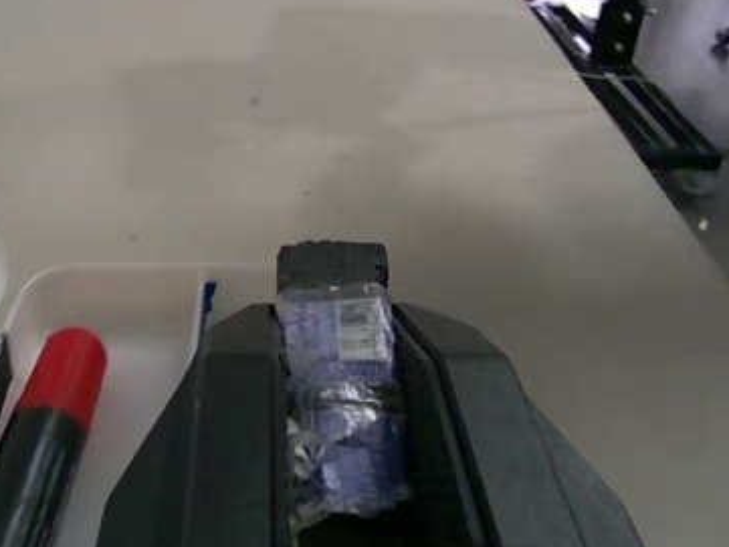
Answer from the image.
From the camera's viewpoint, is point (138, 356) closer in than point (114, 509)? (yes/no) No
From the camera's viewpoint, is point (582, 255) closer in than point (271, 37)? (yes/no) Yes
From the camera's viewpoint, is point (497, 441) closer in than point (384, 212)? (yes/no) Yes
